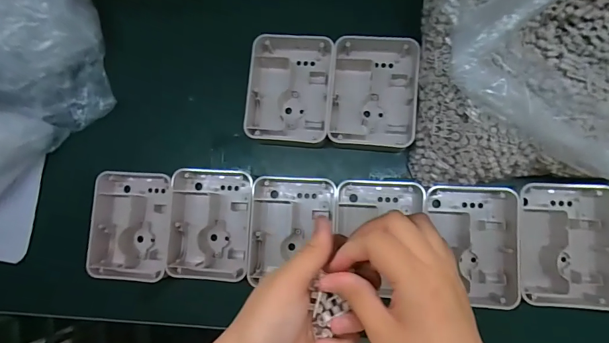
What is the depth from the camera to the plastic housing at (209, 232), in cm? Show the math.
Opposite edges: (209, 169), (209, 280)
Actual span across the line of sight ≈ 13.5 cm
Apparent span = 280 - 169 = 111 px
Focal length ≈ 370 px
Distance = focal length · actual span / apparent span = 370 · 13.5 / 111 = 45.0 cm
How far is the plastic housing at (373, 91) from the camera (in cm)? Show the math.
Opposite edges: (373, 36), (373, 145)
Actual span across the line of sight ≈ 13.2 cm
Apparent span = 145 - 36 = 109 px
Distance = focal length · actual span / apparent span = 370 · 13.2 / 109 = 44.8 cm
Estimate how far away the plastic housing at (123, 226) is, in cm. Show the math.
Opposite edges: (128, 172), (128, 280)
Actual span across the line of sight ≈ 13.4 cm
Apparent span = 280 - 172 = 108 px
Distance = focal length · actual span / apparent span = 370 · 13.4 / 108 = 45.9 cm
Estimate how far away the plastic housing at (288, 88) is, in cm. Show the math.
Opposite edges: (289, 35), (289, 142)
Actual span across the line of sight ≈ 13.2 cm
Apparent span = 142 - 35 = 107 px
Distance = focal length · actual span / apparent span = 370 · 13.2 / 107 = 45.6 cm
